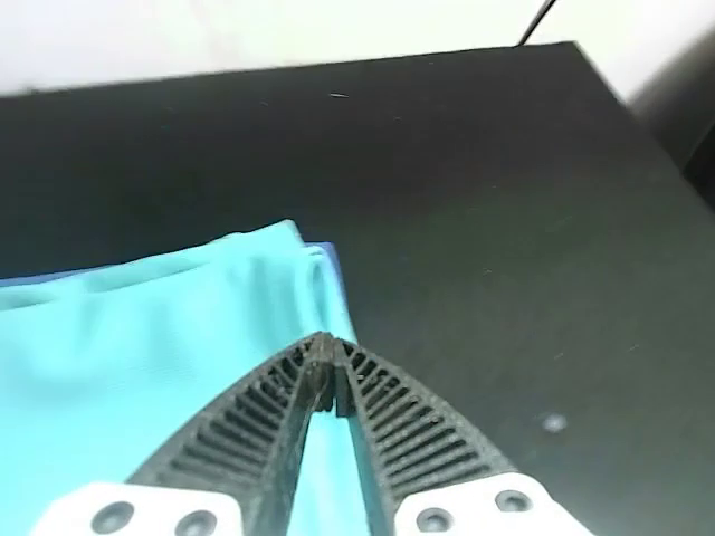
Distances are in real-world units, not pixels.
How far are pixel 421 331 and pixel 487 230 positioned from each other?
0.073 metres

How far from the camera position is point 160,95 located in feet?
0.897

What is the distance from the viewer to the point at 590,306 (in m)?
0.262

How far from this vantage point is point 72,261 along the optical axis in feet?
0.724

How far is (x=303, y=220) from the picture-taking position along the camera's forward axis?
254mm

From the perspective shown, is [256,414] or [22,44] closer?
[256,414]

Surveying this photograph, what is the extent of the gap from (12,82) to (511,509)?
283 mm

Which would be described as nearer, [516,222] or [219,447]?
[219,447]

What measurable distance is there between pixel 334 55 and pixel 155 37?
0.098 metres

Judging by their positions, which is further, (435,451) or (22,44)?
(22,44)

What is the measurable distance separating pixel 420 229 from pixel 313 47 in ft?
0.394

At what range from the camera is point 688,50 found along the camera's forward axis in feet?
1.356

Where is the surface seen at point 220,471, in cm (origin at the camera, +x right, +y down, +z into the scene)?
(-2.5, 3.4, 8.4)

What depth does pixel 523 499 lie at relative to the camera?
0.078 m

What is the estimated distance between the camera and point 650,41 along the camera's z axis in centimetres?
38.8

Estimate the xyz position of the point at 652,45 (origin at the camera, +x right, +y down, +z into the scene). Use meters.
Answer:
(0.219, -0.173, 0.392)

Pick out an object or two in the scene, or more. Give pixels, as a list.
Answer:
- turquoise shirt (134, 334)

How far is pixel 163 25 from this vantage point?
0.242m
